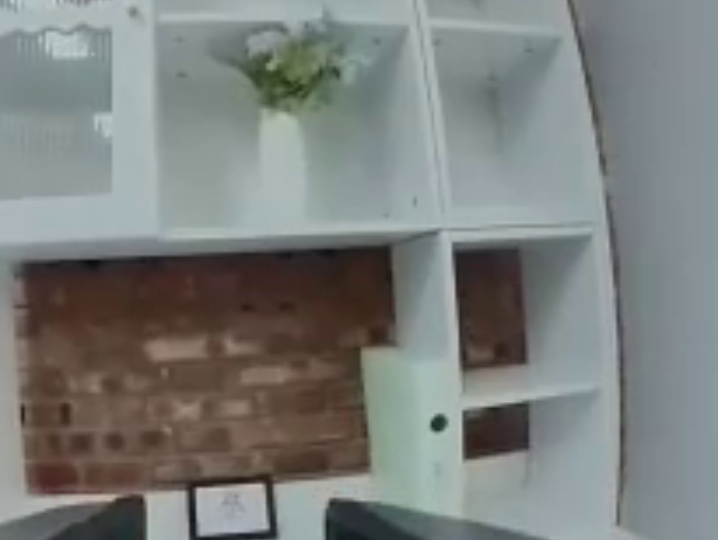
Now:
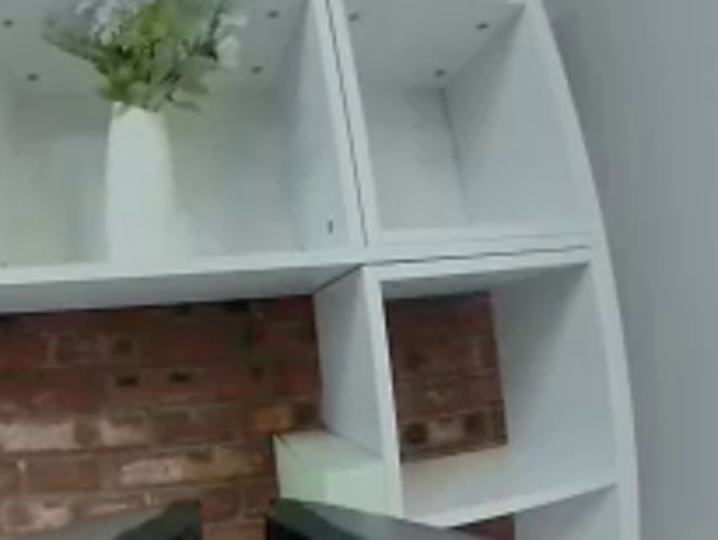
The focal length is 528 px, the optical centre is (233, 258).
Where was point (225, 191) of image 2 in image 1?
[327, 166]
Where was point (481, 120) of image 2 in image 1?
[521, 119]
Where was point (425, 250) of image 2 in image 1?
[480, 222]
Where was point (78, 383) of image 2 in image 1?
[210, 309]
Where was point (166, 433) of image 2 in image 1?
[274, 347]
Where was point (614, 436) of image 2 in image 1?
[603, 356]
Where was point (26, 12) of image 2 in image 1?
[198, 34]
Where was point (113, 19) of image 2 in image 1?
[275, 51]
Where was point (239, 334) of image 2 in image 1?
[329, 274]
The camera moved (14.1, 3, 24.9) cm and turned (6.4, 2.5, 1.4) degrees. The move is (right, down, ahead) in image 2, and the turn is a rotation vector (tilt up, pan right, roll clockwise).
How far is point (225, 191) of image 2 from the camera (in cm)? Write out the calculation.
Same point in image 1: (327, 166)
Lens distortion: small
With the camera's turn undone = (327, 166) rotated by (-6.4, -2.5, -1.4) degrees = (301, 224)
Parallax in x = 301 − 225 = 76 px
Pixels from centre = 301 − 233 = 68 px
Depth = (focal length × move right − pixels from centre × move ahead) / parallax = (528 × 14.1 − 68 × 24.9) / 76 = (7444.8 − 1693.2) / 76 = 5751.6 / 76 = 75.7 cm
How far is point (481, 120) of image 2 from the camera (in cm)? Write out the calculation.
Same point in image 1: (521, 119)
Lens distortion: too large to triangulate
Estimated depth ≈ 73.2 cm
